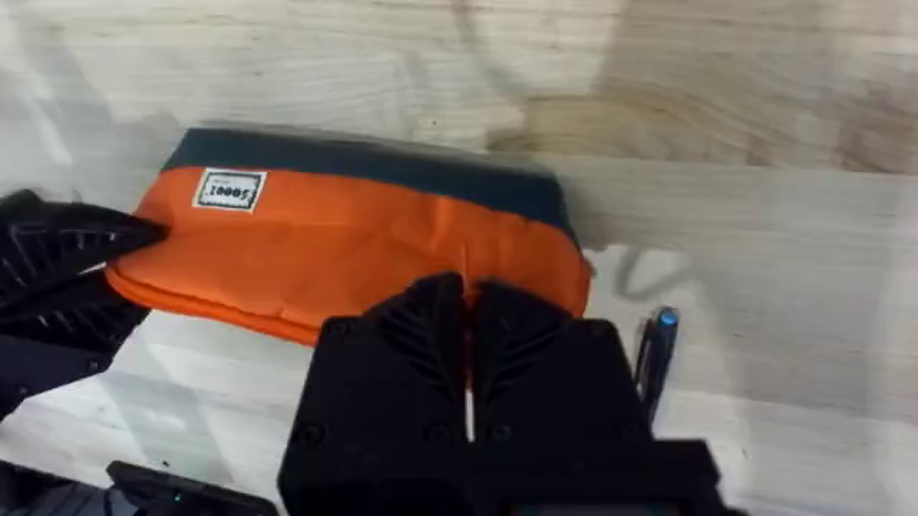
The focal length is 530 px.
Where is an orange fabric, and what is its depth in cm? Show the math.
Pixel: (291, 264)
Opposite edges: (163, 242), (588, 289)
Span in pixels = sqrt((588 - 163)^2 + (289 - 242)^2) = 428 px
True span: about 19.9 cm
Distance from the camera = focal length * true span / span in pixels = 530 * 19.9 / 428 = 24.6 cm
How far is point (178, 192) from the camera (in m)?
0.260
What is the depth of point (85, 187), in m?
0.344
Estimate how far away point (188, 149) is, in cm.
27.3
